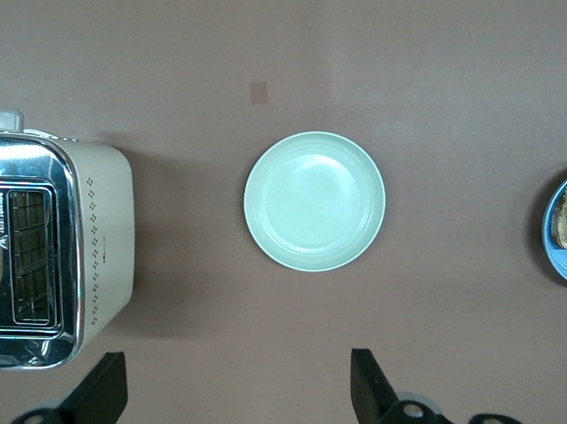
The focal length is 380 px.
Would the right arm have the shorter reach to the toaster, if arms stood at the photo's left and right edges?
No.

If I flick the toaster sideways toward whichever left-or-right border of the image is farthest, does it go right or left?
Right.

